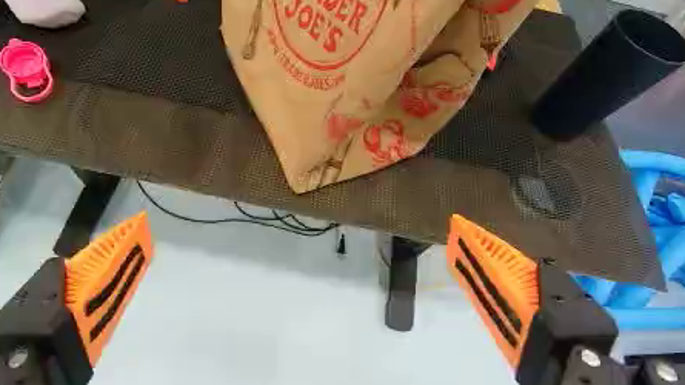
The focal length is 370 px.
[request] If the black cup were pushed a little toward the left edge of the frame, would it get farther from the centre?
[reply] no
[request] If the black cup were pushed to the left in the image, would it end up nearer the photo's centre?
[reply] yes
